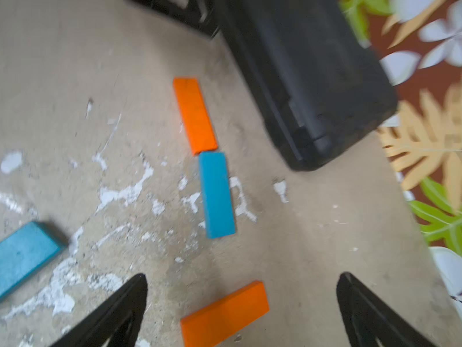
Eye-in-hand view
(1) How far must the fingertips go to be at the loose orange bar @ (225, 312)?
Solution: 12.5 centimeters
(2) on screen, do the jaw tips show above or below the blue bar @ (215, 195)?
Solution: Below
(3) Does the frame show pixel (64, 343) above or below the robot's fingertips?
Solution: Below
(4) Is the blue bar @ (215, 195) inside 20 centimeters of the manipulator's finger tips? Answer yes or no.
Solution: Yes
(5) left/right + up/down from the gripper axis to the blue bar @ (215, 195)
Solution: 2.9 centimeters left, 2.8 centimeters down
